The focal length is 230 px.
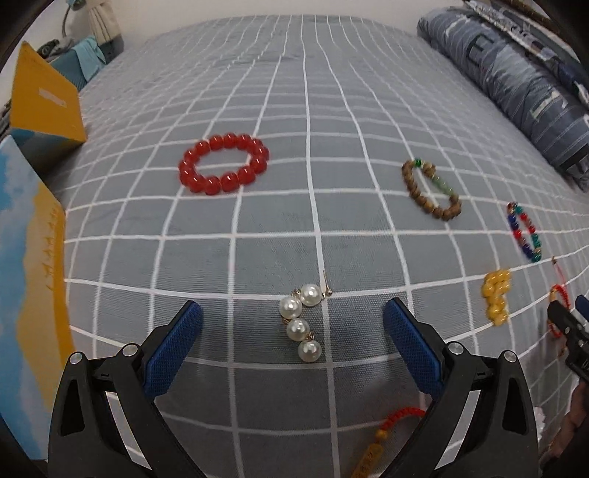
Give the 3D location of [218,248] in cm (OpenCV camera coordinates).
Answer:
(-4.5, 0.4, 13.1)

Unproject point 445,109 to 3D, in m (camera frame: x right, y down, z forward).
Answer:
(0.270, -0.234, 0.280)

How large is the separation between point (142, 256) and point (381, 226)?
15.9 centimetres

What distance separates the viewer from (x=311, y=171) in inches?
6.51

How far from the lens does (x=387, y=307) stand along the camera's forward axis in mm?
109

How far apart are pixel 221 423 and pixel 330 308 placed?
86 mm

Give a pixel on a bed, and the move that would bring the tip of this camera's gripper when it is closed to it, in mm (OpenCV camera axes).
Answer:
(331, 110), offset (44, -183, 93)

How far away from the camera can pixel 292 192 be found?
0.506 feet

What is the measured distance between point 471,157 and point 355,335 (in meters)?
0.253

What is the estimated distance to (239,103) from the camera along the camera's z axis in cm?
23.3

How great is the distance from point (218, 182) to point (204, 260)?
6.1cm

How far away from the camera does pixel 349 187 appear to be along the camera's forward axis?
0.157 metres

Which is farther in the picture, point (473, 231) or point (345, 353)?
point (473, 231)

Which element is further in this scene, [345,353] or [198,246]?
[198,246]

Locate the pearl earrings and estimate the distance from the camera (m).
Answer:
(302, 324), 0.107 m

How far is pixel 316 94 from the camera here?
25.1 centimetres

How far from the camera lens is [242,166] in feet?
0.548

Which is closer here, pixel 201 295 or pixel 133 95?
pixel 201 295

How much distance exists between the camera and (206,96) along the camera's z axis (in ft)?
0.831
